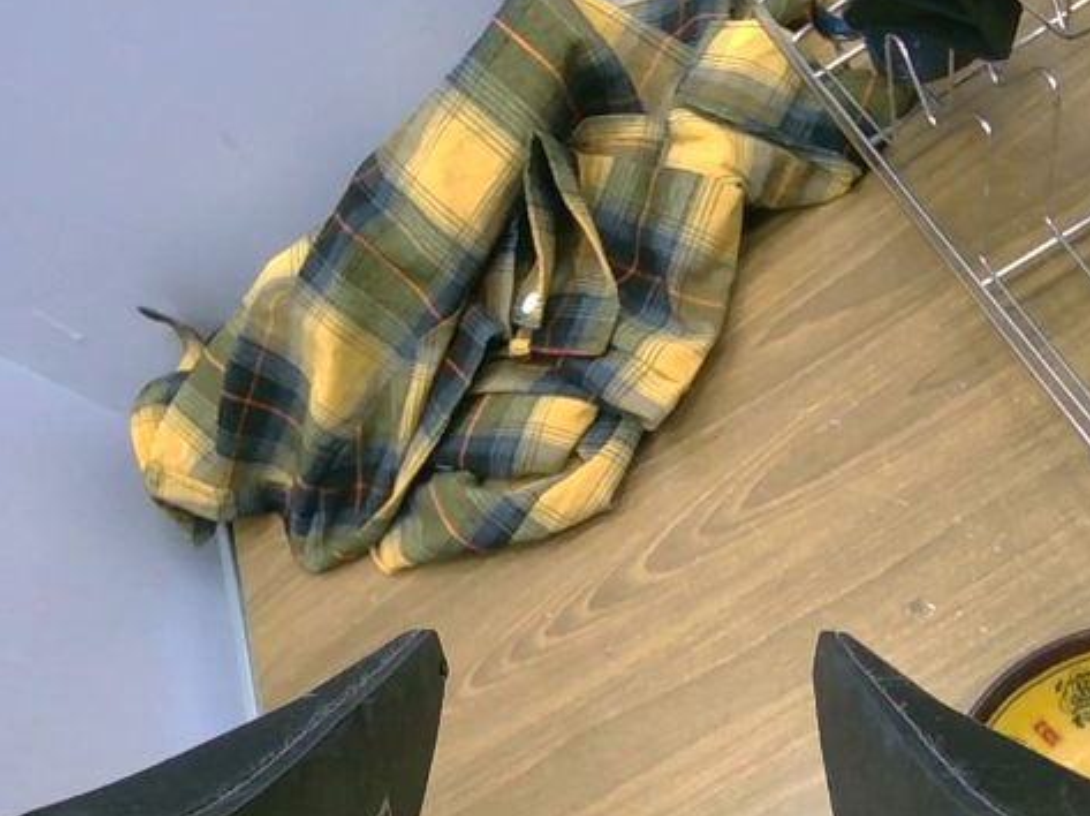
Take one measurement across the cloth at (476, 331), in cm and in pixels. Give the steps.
Real span ≈ 39.3 cm
Endpoints: (283, 523), (769, 40)
Apparent span = √((769 − 283)² + (523 − 40)²) = 685 px
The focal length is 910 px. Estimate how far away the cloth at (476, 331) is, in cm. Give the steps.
Depth = focal length × real span / apparent span = 910 × 39.3 / 685 = 52.2 cm
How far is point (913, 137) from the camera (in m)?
0.469
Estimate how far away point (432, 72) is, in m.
0.548
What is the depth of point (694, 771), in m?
0.405
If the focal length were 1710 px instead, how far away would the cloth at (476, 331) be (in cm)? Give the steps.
Depth = focal length × real span / apparent span = 1710 × 39.3 / 685 = 98.1 cm
